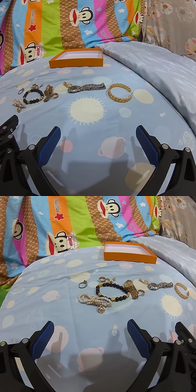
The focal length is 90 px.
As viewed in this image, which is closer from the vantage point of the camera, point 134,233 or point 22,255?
point 22,255

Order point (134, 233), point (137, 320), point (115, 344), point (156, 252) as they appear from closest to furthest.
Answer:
point (115, 344) → point (137, 320) → point (156, 252) → point (134, 233)

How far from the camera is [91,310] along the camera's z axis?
0.169 meters

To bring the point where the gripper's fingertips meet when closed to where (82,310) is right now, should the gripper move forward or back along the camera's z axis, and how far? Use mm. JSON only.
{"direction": "forward", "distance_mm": 40}

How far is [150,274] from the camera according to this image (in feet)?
0.808

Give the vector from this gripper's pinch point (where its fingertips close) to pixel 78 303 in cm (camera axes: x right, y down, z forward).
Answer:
(-2.6, -1.6, 5.2)

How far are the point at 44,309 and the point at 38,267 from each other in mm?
274

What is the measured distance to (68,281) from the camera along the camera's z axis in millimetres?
242

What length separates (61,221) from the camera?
0.440m

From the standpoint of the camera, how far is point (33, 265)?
372mm

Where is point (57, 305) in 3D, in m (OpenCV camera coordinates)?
(-0.084, 0.024, 0.181)

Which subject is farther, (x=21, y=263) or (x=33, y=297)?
(x=21, y=263)

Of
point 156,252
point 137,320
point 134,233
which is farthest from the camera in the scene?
point 134,233

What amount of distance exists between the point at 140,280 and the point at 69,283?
0.187m

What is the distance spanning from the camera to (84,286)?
0.221m

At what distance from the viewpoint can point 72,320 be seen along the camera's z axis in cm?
15.4

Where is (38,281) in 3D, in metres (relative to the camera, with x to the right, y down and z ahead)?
(-0.191, -0.040, 0.254)

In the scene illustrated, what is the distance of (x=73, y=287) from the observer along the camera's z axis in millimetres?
220

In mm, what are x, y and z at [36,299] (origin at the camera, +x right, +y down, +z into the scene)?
(-154, 14, 196)

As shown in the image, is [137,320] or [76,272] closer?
[137,320]

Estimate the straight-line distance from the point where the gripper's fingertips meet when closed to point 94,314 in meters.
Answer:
0.032

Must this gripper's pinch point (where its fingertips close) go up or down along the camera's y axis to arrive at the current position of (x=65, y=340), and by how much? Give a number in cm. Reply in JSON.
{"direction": "down", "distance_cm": 3.9}

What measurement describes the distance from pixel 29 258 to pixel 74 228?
1.181 feet

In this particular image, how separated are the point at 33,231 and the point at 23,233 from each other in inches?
3.96

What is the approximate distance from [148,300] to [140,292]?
2.7 cm

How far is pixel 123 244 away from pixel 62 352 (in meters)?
0.528

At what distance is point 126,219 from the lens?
0.553 metres
